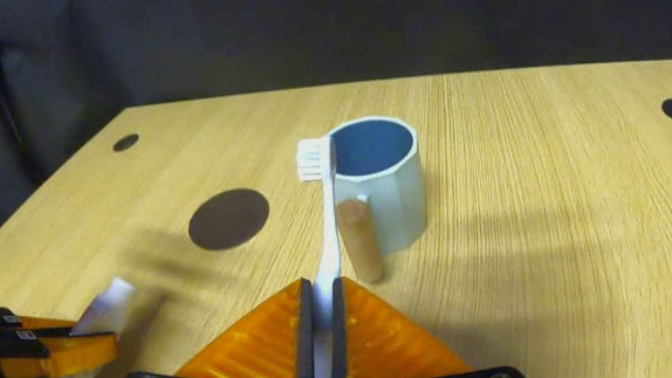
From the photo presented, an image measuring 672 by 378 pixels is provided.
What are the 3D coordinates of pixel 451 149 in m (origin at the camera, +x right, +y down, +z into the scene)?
(0.115, -0.042, 0.358)

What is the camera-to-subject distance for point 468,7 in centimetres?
37.0

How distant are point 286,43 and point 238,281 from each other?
1.188 feet

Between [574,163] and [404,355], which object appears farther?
[574,163]

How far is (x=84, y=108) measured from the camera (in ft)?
2.072

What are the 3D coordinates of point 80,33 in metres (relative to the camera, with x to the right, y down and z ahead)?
(-0.497, -0.317, 0.538)

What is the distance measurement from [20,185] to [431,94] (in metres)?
0.817

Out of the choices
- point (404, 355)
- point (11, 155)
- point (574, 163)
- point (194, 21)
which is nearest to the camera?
point (404, 355)

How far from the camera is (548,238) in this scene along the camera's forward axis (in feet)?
0.821

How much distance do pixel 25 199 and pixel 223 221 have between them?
618mm

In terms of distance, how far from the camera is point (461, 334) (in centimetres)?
21.6

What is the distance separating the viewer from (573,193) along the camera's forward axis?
0.271 metres

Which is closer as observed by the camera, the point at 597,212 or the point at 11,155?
the point at 597,212

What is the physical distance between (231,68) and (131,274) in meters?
0.382

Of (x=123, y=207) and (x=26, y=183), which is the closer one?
(x=123, y=207)

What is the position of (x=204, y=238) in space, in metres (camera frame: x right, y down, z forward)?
(-0.122, 0.056, 0.337)

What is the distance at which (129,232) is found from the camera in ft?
1.200

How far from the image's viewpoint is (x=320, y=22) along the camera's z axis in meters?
0.434

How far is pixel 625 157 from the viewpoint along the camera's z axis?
0.278 metres

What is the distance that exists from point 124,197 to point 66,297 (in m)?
0.172

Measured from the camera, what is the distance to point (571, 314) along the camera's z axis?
199mm

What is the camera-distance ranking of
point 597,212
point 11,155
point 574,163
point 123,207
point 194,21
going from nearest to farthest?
1. point 597,212
2. point 574,163
3. point 123,207
4. point 194,21
5. point 11,155

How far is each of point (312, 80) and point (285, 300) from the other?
448 millimetres
